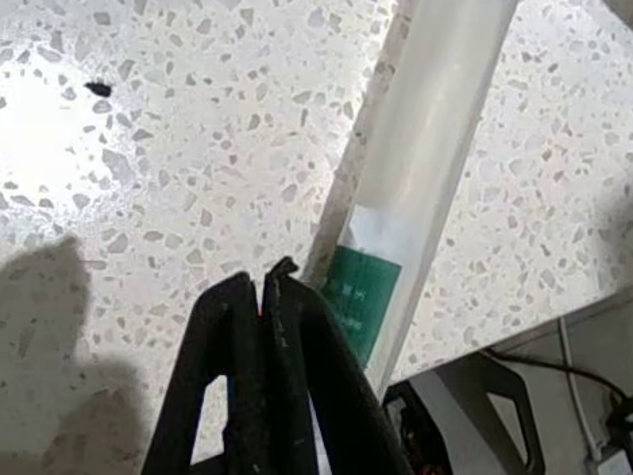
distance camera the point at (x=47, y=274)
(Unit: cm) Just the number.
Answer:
21.0
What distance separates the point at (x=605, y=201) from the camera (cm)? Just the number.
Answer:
28.0
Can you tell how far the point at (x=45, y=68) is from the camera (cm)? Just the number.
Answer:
20.7
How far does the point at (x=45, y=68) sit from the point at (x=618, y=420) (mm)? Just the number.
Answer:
1340
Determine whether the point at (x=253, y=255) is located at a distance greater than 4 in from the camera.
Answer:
Yes.
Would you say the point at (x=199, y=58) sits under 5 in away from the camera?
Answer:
No.
